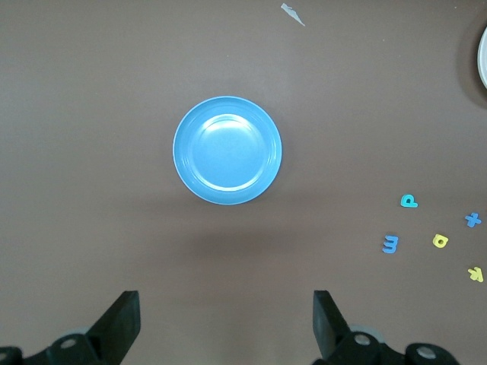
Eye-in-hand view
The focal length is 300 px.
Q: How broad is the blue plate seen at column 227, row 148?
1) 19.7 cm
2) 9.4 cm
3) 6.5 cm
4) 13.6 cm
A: 1
